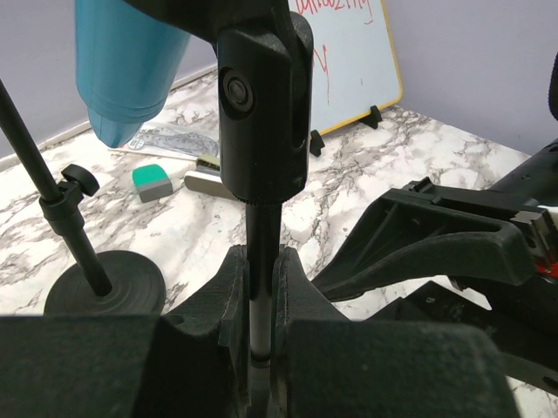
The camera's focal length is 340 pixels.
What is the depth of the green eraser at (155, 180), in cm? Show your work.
True size ≈ 4.2 cm
Edge pixels: (135, 187), (167, 177)
Apparent size = √((167 - 135)² + (187 - 177)²) = 34 px
Distance = focal length · true size / apparent size = 340 · 4.2 / 34 = 42.0 cm
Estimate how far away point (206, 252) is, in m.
0.403
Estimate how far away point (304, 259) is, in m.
0.408
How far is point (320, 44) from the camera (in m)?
0.541
